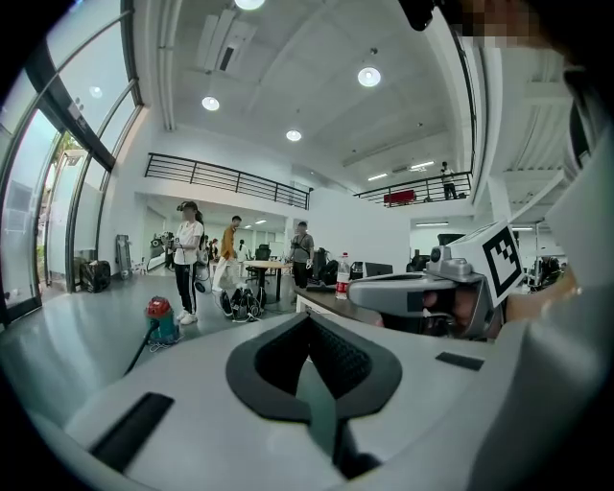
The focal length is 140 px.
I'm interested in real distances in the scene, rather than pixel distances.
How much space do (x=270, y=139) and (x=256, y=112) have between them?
1.284 m

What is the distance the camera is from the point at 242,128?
4.275 metres

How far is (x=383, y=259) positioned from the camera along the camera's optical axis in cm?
350.5

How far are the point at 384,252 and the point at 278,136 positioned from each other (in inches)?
221.09

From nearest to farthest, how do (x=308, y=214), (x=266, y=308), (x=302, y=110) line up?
1. (x=266, y=308)
2. (x=302, y=110)
3. (x=308, y=214)

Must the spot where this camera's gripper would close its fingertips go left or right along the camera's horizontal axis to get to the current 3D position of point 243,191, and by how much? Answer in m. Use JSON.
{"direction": "left", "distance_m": 2.280}

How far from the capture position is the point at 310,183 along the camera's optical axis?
22.665 feet

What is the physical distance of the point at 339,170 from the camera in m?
6.933

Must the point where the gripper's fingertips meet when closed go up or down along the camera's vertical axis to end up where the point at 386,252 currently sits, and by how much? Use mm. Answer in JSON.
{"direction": "down", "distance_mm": 222}

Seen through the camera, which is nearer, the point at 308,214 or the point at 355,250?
the point at 355,250

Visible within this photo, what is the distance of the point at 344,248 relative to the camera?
4.537m

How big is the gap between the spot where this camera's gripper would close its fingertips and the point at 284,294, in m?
3.313

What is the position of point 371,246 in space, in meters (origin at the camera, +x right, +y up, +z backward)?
(1.809, -0.135, -3.807)

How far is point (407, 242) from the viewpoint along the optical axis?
120.92 inches

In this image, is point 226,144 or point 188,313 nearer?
point 188,313

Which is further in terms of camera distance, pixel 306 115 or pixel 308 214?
pixel 308 214

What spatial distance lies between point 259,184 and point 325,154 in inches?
133.82

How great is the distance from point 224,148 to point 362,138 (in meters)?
5.251

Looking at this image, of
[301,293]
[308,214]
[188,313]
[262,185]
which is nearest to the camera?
[301,293]

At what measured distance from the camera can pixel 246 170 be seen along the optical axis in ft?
15.890

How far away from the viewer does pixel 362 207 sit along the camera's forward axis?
4.102 metres

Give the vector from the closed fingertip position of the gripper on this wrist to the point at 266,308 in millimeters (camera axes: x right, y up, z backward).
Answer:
(-704, -1096, -2217)

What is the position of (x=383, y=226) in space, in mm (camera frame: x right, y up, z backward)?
(2045, 409, -3580)

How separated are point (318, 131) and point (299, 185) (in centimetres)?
246.7

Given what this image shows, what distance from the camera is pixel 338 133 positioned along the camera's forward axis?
4758 mm

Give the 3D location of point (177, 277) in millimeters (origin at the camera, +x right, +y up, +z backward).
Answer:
(-1766, -490, -1573)

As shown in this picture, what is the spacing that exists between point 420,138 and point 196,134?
836.5cm
